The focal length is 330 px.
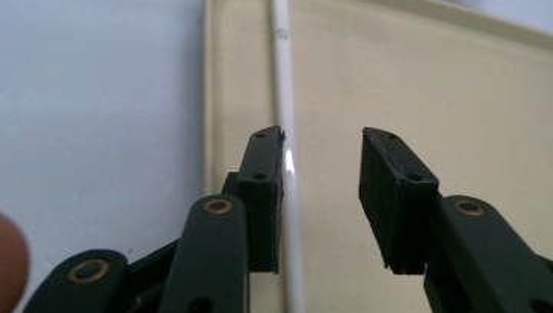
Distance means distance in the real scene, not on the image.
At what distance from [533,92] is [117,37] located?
0.823 ft

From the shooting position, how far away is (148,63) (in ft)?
0.425

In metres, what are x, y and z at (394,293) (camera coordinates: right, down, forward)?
(0.049, 0.057, 0.137)

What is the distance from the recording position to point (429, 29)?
0.193 m

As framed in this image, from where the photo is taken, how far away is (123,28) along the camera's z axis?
0.426 ft

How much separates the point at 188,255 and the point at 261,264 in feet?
0.083

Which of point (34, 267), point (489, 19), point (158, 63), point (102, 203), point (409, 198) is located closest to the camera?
point (409, 198)

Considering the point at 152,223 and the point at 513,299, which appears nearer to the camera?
the point at 513,299

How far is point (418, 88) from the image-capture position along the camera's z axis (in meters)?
0.177

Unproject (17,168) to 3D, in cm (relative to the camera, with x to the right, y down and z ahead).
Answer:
(-7.9, 0.4, 10.5)

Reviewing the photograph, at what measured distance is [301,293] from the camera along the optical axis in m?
0.121

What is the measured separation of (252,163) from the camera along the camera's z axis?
8.3 centimetres

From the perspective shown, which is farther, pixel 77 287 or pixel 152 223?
pixel 152 223

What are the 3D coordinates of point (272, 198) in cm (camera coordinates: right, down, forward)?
(-0.1, 1.0, 7.6)

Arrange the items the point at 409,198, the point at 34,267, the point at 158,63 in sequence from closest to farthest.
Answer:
1. the point at 409,198
2. the point at 34,267
3. the point at 158,63

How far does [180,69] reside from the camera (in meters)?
0.134

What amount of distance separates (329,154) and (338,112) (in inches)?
0.85

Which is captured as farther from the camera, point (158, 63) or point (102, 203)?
point (158, 63)

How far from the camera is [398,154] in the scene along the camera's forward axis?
8.0 cm

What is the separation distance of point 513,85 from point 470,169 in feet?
0.270

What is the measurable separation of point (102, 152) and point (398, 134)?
129 mm

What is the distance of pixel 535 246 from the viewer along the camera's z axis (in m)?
0.176

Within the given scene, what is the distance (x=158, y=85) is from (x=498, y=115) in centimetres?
19.2
